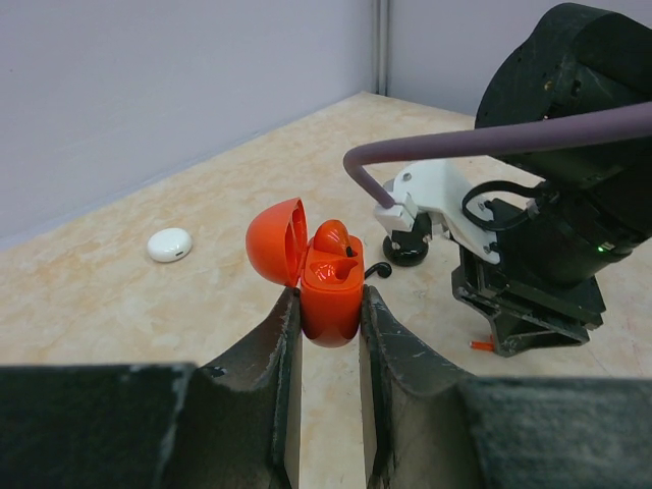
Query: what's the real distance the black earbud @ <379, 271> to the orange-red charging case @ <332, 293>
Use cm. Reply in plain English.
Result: I'd say 29.6 centimeters.
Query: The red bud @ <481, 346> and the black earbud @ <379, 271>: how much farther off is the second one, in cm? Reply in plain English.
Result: 7.7 centimeters more distance.
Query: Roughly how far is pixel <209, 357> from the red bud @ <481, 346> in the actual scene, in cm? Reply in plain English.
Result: roughly 23.5 centimeters
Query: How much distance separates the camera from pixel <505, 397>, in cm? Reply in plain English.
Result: Around 3.6 centimeters.
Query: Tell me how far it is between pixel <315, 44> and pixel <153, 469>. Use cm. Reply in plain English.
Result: The distance is about 80.7 centimeters.
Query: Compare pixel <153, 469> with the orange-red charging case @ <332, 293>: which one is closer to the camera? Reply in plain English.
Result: It looks like pixel <153, 469> is nearer.
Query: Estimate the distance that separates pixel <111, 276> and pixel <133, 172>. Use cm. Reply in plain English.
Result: My estimate is 21.0 centimeters.
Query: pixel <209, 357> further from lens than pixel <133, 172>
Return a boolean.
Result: False
